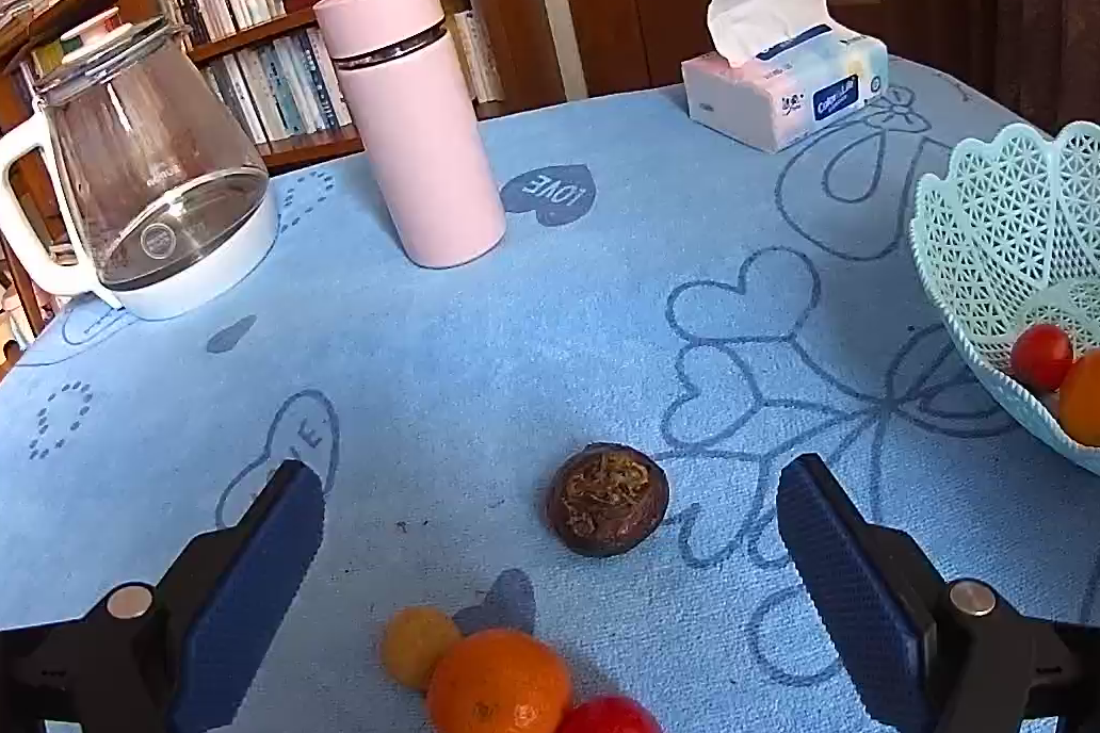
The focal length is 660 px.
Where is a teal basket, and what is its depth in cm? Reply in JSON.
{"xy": [1033, 230], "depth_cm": 25.3}
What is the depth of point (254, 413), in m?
0.295
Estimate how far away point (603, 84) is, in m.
1.225
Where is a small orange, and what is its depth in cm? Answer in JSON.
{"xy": [500, 686], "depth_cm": 14.4}
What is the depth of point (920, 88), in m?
0.427
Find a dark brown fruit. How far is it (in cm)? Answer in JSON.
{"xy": [607, 499], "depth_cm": 20.1}
